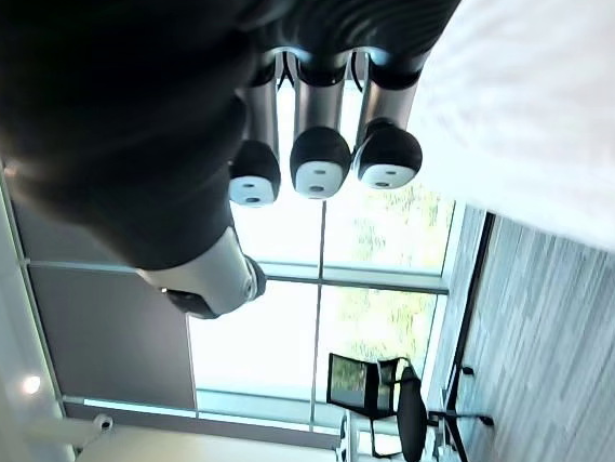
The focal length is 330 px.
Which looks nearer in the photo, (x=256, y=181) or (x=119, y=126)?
(x=119, y=126)

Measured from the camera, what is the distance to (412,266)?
2386 mm

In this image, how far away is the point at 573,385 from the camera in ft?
4.437

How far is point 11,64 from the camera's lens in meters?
0.062

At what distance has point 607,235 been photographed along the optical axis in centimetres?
35.2

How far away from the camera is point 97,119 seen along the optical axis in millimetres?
81

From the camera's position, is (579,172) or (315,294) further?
(315,294)

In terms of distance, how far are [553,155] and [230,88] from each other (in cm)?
49.8

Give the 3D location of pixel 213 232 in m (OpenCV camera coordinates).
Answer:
(-0.037, 0.000, 0.125)

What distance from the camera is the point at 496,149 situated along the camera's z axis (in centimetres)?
61.3

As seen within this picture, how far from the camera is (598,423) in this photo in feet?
3.917

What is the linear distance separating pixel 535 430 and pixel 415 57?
213.4 centimetres

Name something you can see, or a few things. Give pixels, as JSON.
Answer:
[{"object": "tall window", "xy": [370, 324]}]

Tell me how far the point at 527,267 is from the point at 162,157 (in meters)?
1.982

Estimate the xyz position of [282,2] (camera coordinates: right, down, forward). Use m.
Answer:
(-0.004, -0.038, 0.055)

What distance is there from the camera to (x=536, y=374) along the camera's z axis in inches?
64.20

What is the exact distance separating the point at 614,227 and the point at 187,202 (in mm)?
416

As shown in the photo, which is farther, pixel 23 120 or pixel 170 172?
pixel 170 172
